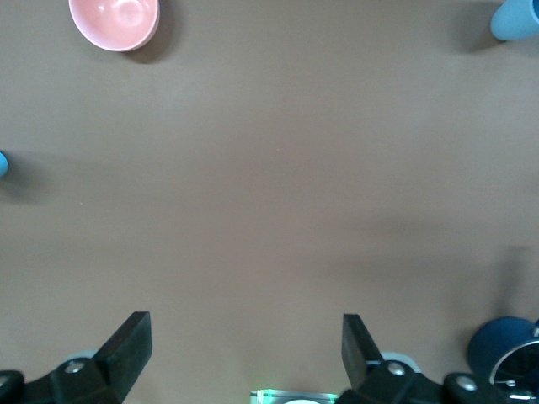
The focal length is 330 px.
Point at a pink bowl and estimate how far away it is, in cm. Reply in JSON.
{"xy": [119, 25], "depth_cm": 53.3}
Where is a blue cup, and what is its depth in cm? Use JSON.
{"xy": [515, 21], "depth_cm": 47.9}
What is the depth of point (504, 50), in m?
0.540
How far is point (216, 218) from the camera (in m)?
0.616
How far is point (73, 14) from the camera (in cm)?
49.2
